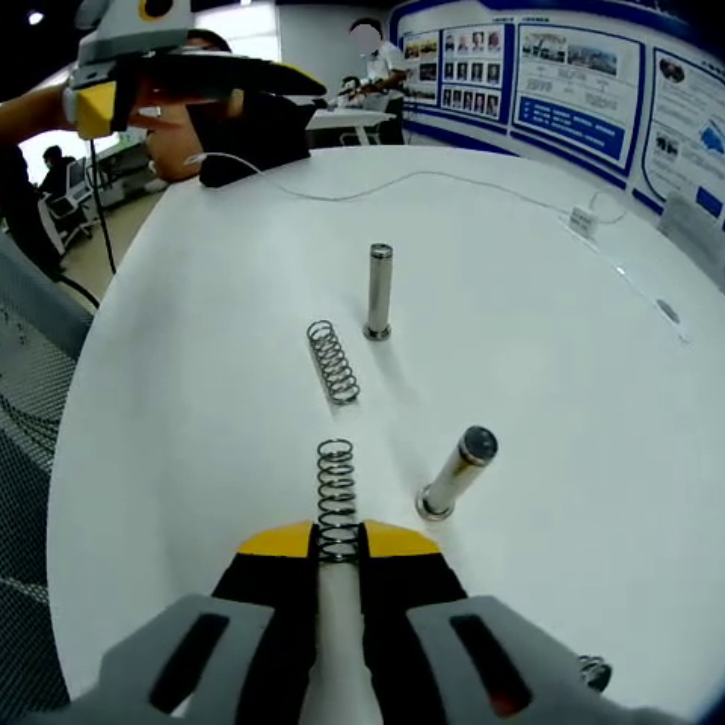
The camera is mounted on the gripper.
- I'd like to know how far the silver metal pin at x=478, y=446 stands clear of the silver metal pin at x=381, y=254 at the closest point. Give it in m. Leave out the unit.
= 0.097
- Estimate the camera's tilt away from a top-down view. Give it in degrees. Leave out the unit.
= 42
